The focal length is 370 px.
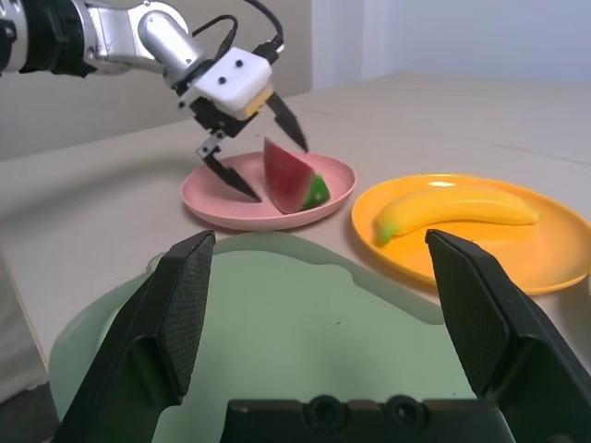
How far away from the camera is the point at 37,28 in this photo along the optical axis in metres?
0.287

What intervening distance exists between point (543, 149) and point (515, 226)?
9.27 inches

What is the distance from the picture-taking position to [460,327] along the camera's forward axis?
0.101 metres

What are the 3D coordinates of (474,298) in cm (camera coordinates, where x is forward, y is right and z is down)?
(9.4, 4.8, 2.0)

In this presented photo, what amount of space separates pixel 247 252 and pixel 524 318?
0.240 m

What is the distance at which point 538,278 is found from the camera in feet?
0.824

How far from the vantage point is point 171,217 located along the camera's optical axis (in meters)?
0.367

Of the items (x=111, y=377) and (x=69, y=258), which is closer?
(x=111, y=377)

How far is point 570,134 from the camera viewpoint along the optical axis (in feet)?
1.719

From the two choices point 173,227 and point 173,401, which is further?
point 173,227

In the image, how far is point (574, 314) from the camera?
8.98 inches

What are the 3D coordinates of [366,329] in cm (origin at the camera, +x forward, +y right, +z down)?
(23.0, 4.8, 6.8)

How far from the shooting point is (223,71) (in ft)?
1.033

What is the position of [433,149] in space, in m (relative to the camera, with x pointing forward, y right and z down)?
(0.495, 0.195, -0.097)

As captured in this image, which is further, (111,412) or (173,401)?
(173,401)

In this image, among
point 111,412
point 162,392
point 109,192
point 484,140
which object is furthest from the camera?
point 484,140

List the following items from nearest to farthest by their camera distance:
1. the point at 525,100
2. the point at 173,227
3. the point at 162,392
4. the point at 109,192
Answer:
the point at 162,392
the point at 173,227
the point at 109,192
the point at 525,100

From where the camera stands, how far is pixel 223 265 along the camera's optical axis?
0.289 meters

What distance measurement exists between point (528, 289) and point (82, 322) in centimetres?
29.5

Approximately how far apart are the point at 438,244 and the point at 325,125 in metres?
0.528

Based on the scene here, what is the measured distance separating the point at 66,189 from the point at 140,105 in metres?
0.505

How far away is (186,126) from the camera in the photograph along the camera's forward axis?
26.68 inches

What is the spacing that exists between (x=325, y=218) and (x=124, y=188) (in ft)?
0.821
